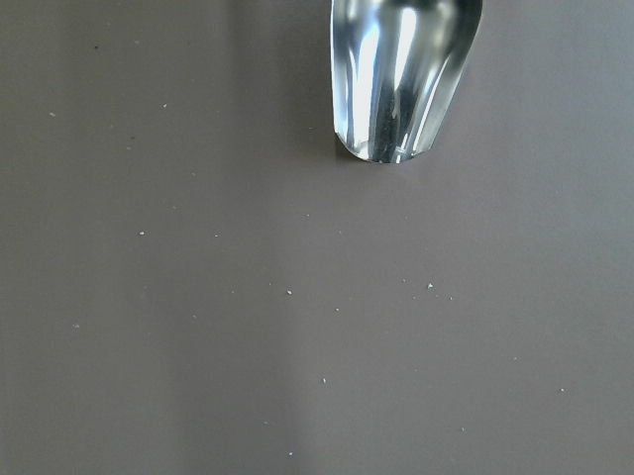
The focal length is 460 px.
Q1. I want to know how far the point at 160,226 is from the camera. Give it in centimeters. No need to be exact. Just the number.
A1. 35

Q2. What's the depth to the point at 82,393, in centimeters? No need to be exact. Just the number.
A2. 35

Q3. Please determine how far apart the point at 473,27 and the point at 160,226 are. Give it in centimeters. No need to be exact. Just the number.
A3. 27

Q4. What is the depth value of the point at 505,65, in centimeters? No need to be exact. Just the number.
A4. 34

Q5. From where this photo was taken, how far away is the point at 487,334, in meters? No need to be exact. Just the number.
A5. 0.34

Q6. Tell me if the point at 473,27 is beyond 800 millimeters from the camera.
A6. no

